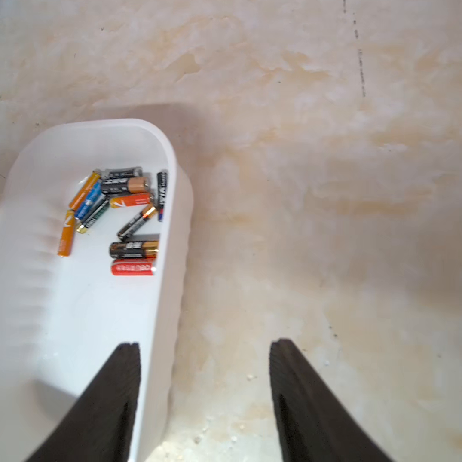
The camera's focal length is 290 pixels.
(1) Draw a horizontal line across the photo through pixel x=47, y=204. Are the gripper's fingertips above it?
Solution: no
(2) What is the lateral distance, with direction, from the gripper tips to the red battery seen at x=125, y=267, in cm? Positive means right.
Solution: -6.7
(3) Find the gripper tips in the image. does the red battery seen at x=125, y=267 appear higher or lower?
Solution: higher
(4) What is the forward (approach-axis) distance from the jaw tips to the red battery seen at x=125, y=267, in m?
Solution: 0.138
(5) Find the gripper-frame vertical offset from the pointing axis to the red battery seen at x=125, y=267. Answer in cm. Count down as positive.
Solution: 7.3
